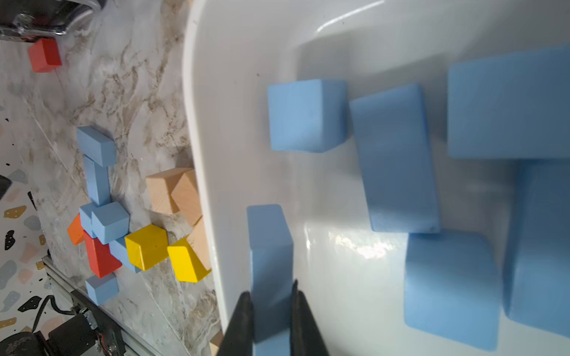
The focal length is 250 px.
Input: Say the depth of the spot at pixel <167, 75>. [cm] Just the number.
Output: 19.9
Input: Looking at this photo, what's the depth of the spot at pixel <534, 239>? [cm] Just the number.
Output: 9.5
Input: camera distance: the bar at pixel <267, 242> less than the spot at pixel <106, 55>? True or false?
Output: true
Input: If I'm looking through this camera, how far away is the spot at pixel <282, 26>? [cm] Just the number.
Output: 11.6
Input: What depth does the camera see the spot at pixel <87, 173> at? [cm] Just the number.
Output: 30.3
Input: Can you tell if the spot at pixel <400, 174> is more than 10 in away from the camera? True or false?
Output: false
